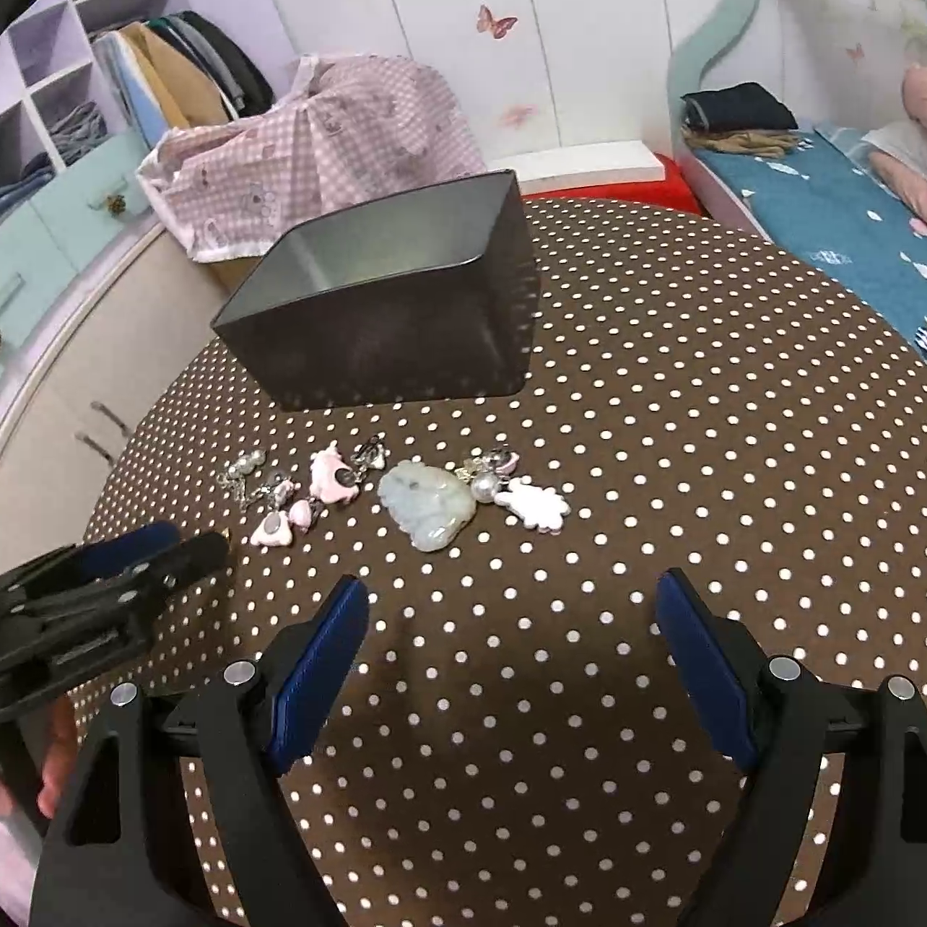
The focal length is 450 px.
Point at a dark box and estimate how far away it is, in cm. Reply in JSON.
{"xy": [408, 296], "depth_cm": 15.3}
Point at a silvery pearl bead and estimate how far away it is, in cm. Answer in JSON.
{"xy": [484, 485], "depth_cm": 16.4}
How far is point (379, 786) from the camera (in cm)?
11.8
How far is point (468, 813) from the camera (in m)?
0.108
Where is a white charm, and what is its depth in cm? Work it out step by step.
Position in the image: (541, 507)
Edges: (509, 483), (562, 527)
Apparent size = √((562 − 509)² + (527 − 483)²) = 69 px
Real size ≈ 2.5 cm
Distance = focal length × real size / apparent size = 450 × 2.5 / 69 = 16.3 cm
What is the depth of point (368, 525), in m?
0.175
